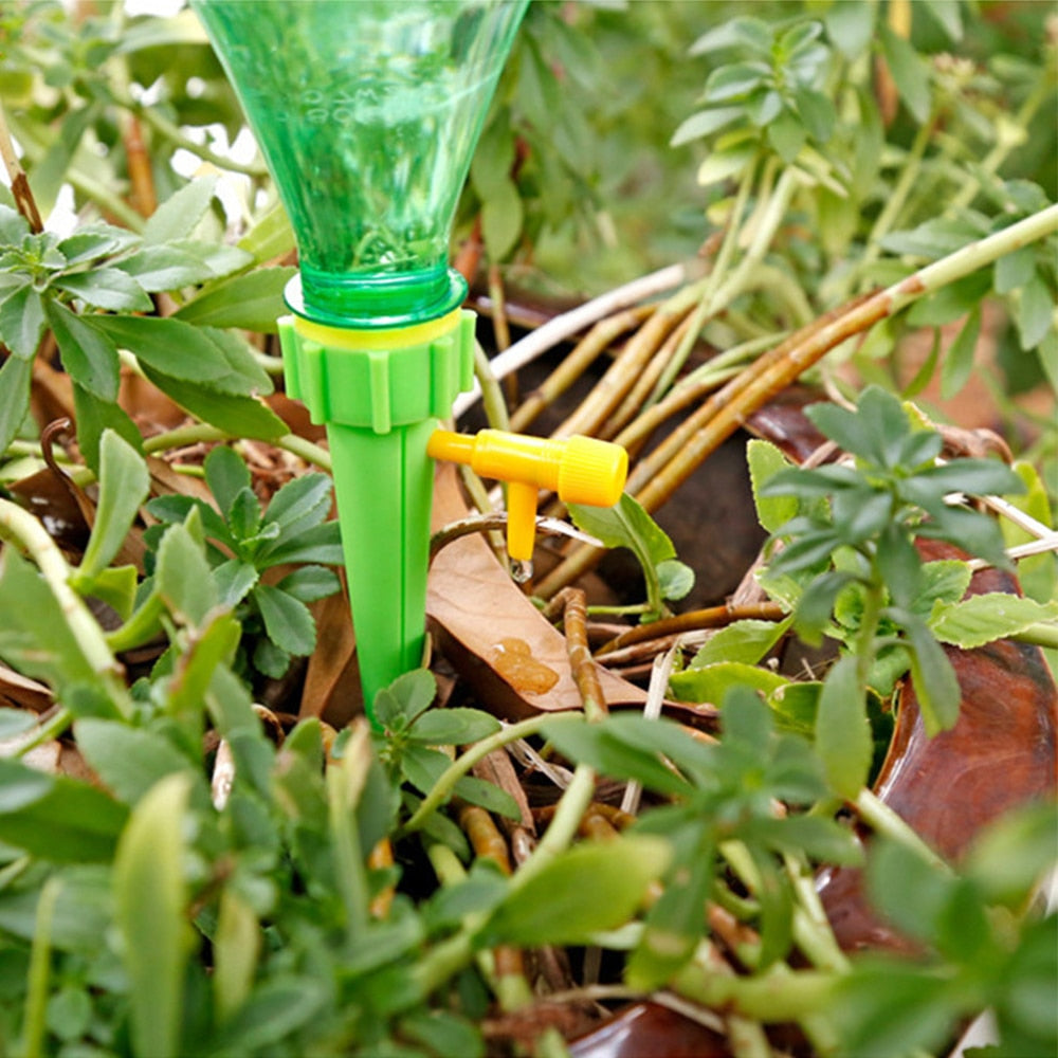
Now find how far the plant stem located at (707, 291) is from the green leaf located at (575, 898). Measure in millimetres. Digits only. 219
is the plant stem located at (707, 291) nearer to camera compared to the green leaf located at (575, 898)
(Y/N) N
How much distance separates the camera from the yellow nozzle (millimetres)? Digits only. 291
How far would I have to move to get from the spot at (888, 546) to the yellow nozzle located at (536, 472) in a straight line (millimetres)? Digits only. 67
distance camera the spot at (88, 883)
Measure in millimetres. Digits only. 226
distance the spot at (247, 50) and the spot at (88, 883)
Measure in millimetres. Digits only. 135
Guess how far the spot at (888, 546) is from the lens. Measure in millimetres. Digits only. 253
